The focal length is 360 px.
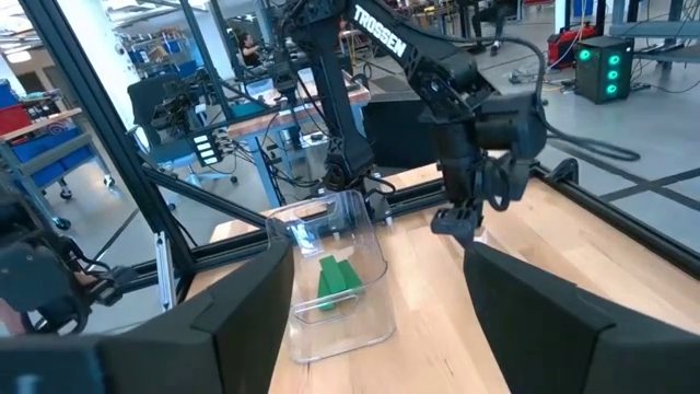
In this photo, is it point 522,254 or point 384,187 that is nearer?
point 522,254

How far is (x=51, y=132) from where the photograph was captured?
11.139ft

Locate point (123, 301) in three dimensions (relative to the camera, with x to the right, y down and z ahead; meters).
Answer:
(-0.444, 0.213, 0.684)

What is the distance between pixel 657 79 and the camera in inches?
131.10

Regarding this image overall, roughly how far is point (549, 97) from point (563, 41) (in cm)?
89.0

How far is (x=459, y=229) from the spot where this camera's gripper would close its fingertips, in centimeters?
37.3

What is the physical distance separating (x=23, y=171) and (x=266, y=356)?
406.5 centimetres

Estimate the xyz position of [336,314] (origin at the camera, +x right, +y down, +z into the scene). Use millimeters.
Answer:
(-15, 146, 423)

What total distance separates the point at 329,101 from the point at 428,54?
0.694 ft

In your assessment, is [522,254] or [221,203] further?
[221,203]

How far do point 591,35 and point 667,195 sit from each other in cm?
275.7

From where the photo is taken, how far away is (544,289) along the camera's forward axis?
0.069 m

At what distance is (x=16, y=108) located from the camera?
10.065 ft

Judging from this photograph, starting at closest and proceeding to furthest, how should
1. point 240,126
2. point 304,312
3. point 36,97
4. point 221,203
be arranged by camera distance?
point 304,312
point 221,203
point 240,126
point 36,97

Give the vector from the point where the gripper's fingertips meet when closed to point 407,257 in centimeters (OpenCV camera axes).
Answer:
(8.7, 8.8, 47.5)

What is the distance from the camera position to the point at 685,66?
11.339ft

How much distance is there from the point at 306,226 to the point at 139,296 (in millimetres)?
364

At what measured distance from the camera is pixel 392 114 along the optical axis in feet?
8.481

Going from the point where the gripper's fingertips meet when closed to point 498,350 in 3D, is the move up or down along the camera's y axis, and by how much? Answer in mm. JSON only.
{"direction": "down", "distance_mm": 20}

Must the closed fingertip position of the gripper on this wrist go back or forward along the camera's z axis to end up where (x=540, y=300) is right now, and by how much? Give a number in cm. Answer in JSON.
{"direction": "back", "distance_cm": 4.1}

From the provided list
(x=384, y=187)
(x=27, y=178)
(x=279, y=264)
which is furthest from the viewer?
(x=27, y=178)

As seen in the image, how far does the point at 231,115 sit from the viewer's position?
1.932 metres

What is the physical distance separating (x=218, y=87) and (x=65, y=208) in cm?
313.2

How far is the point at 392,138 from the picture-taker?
2.647m

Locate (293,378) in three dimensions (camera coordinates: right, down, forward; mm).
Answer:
(-68, 228, 432)

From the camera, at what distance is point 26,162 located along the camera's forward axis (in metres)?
3.071

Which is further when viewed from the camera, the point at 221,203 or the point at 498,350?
the point at 221,203
